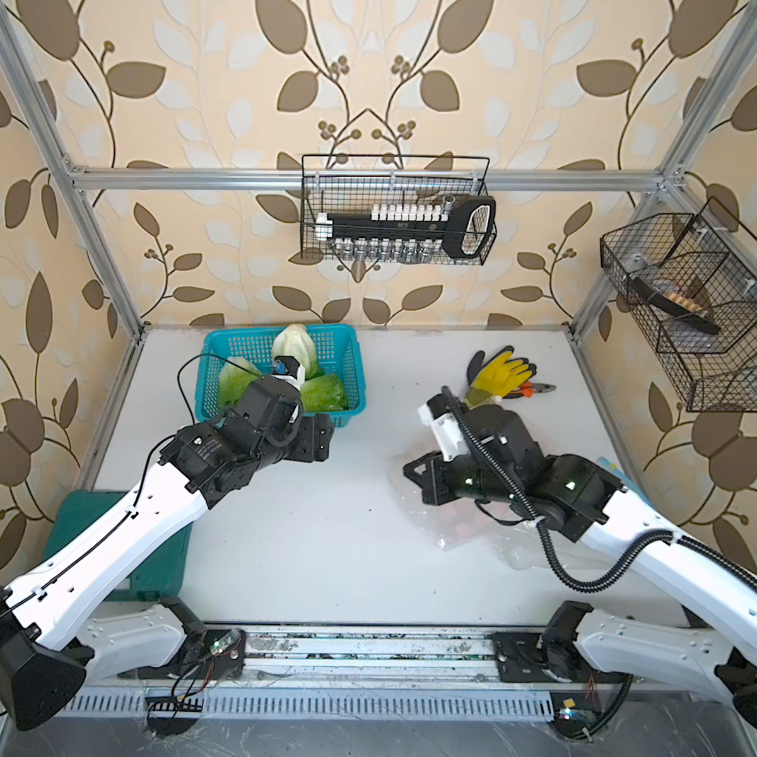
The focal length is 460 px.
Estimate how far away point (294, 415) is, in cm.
65.6
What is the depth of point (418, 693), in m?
0.722
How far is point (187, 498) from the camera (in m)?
0.466
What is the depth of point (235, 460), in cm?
49.6
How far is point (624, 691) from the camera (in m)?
0.705
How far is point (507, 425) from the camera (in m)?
0.525
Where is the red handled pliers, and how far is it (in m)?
(527, 389), 1.078 m
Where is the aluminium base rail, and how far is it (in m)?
(367, 676), 0.747 m
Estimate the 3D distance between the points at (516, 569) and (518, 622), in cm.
8.8
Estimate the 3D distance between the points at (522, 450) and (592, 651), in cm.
31.6
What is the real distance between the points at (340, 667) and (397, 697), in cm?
9.7
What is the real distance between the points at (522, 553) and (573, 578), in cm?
42.1
